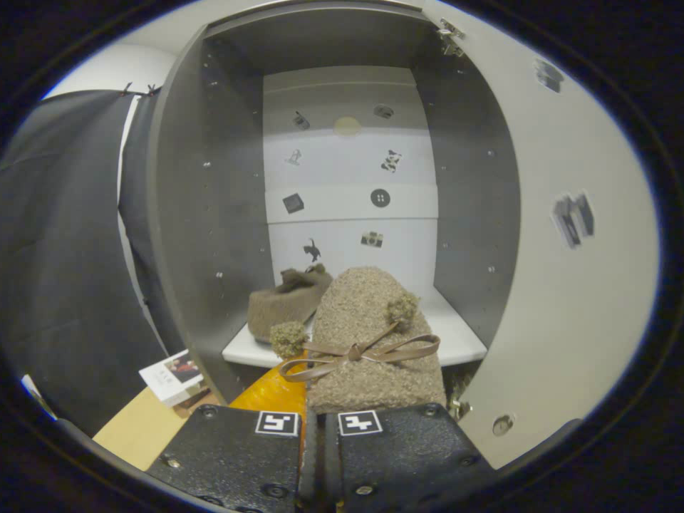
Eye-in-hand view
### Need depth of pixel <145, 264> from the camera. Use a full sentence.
Along the camera's viewing axis, pixel <145, 264> is 670 millimetres out.

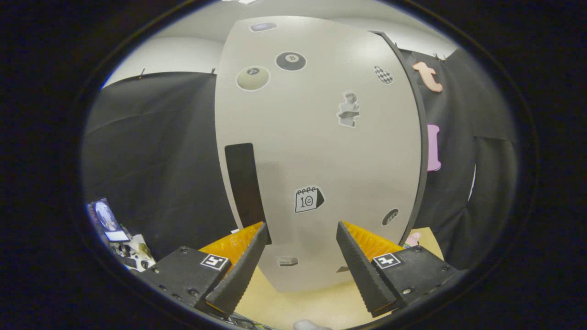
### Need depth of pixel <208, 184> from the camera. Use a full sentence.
Along the camera's viewing axis, pixel <208, 184> is 962 millimetres out.

